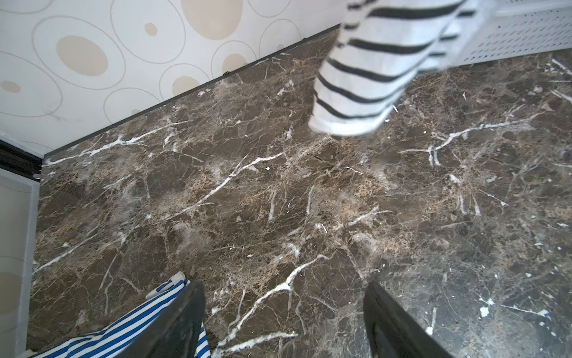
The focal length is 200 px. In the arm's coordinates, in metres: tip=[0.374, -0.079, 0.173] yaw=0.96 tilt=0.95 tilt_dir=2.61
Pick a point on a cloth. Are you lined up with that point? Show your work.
Cloth: pixel (104, 343)
Going straight down, the gripper lands at: (298, 289)
Offset right in the picture ≈ -0.204 m
Offset up in the picture ≈ -0.047 m
Picture right, in the arm's axes = (cos(yaw), sin(yaw)) = (cos(0.96), sin(0.96)) = (0.574, 0.819)
Picture up, in the arm's axes = (-sin(yaw), cos(yaw)) = (-0.819, 0.574)
Move = offset right × picture right + offset up × picture up = -0.204 × (0.574, 0.819) + (-0.047) × (-0.819, 0.574) = (-0.079, -0.194) m
New position = tip + move = (0.374, -0.079) + (-0.079, -0.194) = (0.295, -0.273) m
Length of the move = √((-0.079)² + (-0.194)²) = 0.209 m
Lined up (within 0.02 m)? 0.209 ≥ 0.02, so no
